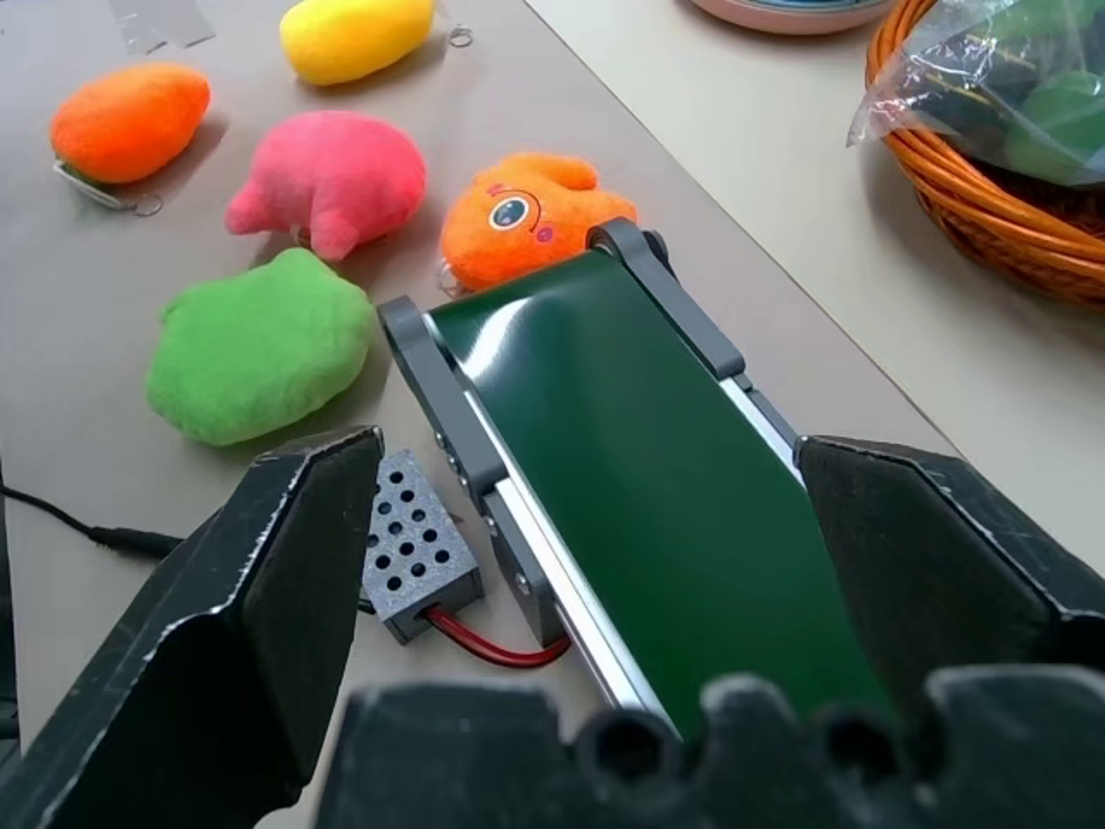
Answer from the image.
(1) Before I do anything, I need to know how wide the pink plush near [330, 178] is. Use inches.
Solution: 3.5 inches.
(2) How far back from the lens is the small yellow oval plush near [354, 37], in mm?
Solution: 427 millimeters.
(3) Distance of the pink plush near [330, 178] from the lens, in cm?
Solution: 32.9 centimeters.
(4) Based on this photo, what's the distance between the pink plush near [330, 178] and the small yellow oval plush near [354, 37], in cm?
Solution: 15.8 centimeters.
